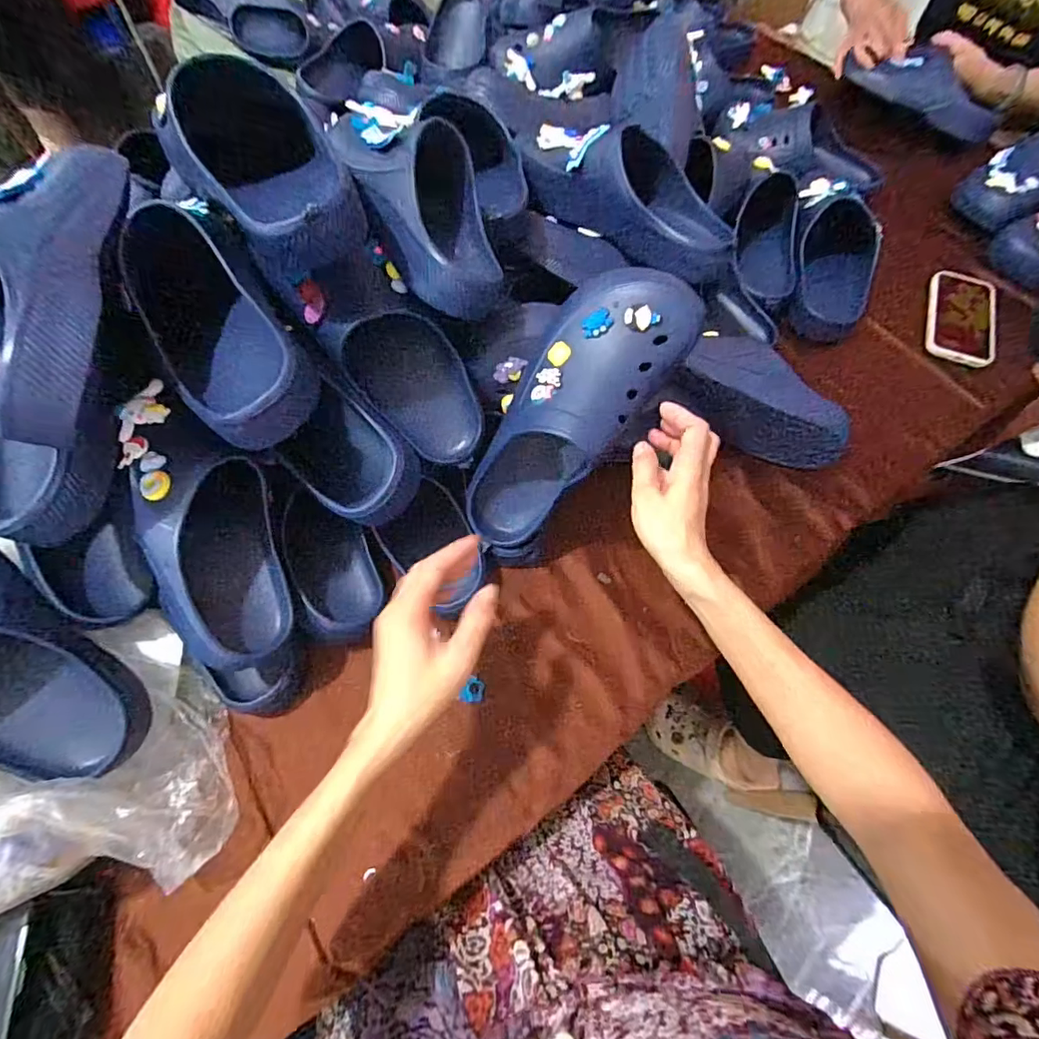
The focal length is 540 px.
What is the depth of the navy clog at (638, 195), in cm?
57.8
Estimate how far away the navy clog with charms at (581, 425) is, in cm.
49.6
